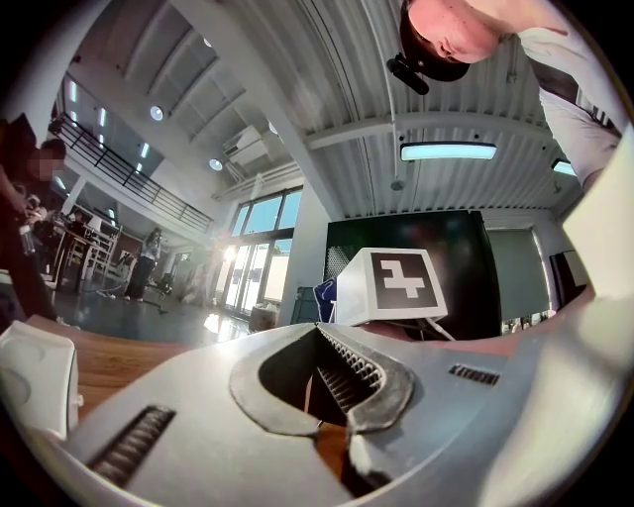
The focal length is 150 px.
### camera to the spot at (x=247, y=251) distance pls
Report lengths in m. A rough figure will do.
4.92 metres.

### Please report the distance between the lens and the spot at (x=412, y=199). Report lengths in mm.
2421 millimetres.

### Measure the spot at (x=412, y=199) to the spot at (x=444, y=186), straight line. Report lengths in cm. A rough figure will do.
61 centimetres.

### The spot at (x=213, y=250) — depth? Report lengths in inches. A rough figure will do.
216 inches.

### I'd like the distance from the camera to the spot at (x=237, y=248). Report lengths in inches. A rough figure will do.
206 inches.

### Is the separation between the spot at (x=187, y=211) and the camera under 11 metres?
Yes.

